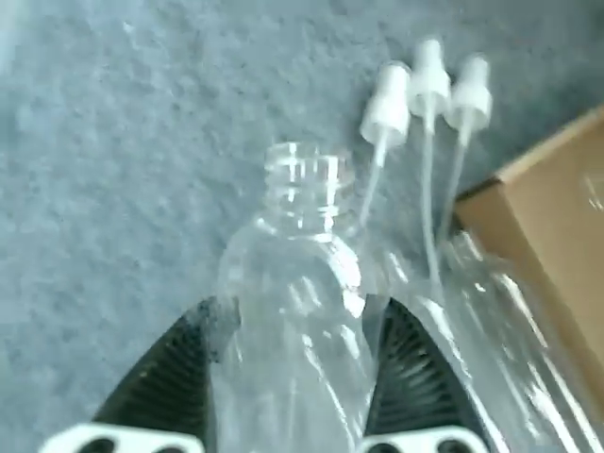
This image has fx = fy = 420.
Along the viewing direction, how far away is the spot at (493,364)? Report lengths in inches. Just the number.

8.6

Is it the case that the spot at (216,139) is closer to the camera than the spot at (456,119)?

yes

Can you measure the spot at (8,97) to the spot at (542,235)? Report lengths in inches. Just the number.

11.1

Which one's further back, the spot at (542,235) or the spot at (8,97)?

spot at (542,235)

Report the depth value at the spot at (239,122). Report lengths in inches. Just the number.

8.5

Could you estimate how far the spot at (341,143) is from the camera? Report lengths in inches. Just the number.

9.0

